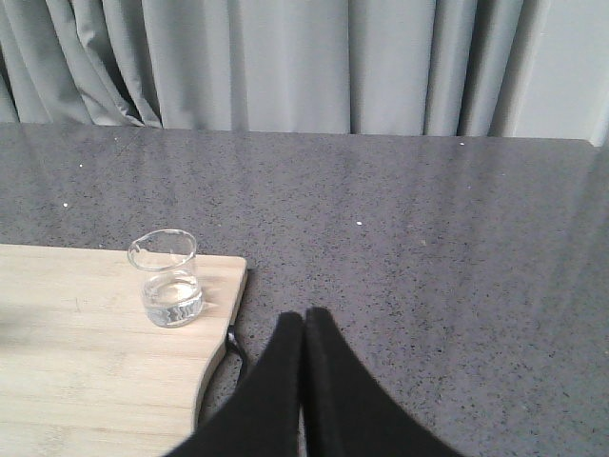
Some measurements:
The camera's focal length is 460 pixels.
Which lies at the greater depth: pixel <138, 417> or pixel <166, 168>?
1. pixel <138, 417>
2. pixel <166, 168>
2.
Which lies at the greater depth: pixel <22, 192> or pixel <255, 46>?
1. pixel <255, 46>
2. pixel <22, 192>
1.
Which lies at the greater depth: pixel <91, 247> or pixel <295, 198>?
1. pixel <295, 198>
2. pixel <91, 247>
1.
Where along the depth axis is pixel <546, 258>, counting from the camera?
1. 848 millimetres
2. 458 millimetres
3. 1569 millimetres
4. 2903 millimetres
2.
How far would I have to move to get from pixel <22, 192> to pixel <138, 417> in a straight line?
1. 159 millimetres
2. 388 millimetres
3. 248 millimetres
2.
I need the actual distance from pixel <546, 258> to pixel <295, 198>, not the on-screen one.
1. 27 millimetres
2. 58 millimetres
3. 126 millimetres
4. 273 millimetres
4.
